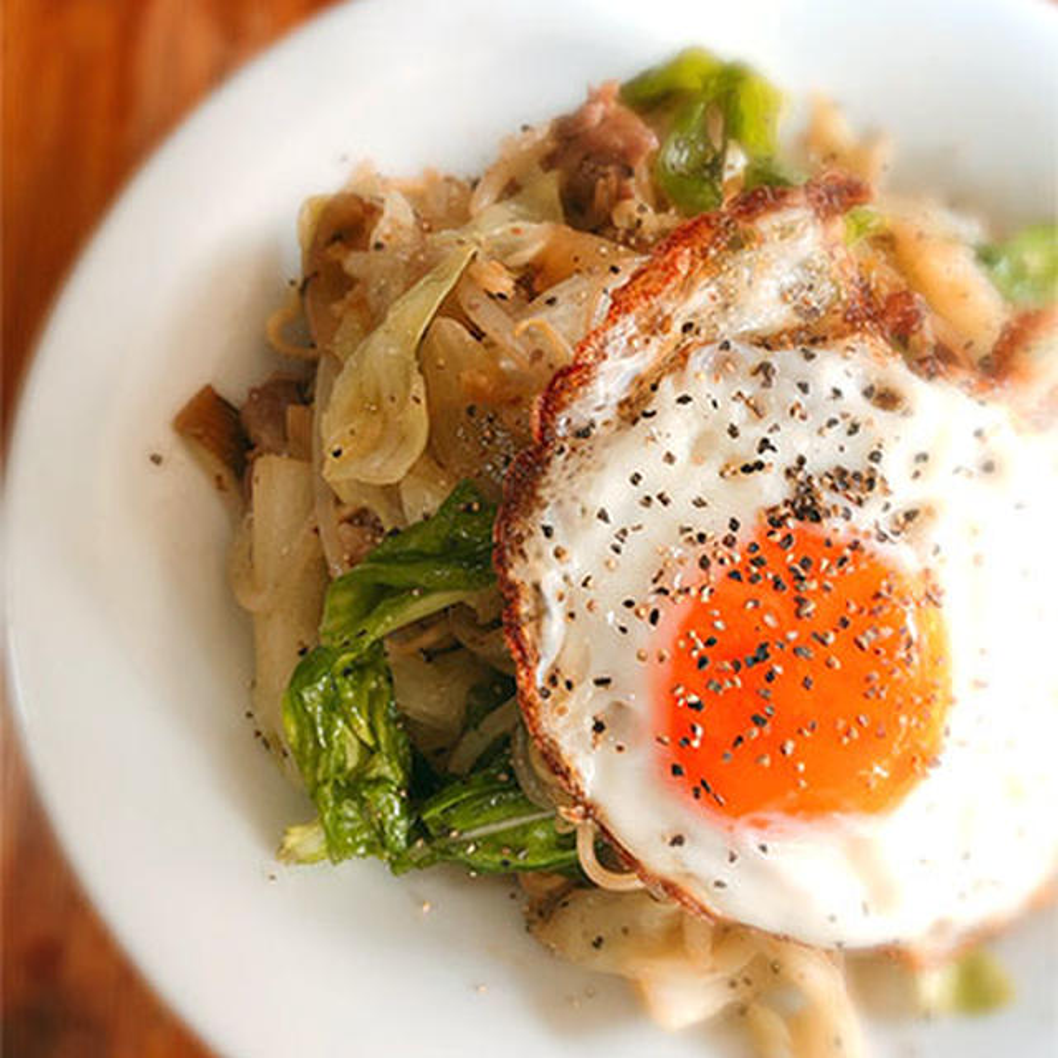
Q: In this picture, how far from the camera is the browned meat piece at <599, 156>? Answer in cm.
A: 33.1 cm
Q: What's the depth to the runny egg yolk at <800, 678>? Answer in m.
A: 0.288 m
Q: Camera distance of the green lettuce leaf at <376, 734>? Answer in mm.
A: 320 mm
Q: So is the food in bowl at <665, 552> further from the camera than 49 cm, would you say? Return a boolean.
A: false
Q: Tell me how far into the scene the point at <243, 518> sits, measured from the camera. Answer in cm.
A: 33.4 cm
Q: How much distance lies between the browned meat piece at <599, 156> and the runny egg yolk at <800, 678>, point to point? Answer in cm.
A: 9.0 cm
